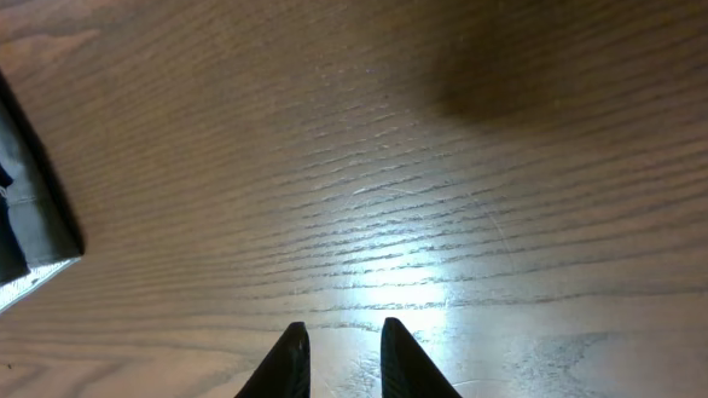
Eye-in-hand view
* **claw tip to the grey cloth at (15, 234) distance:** 24.1 cm
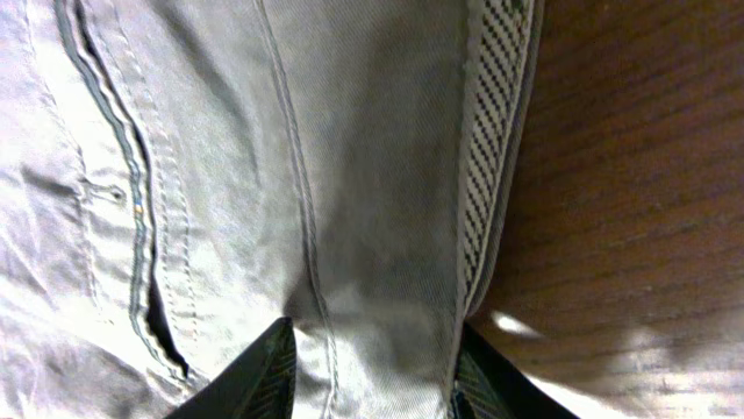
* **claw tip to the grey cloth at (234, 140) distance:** 6.3 cm
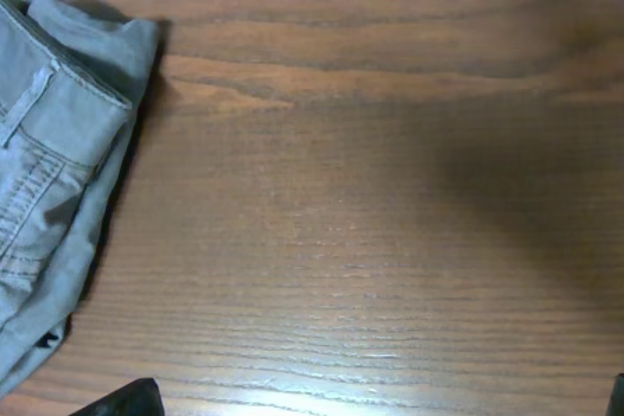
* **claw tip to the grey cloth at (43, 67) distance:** 24.5 cm
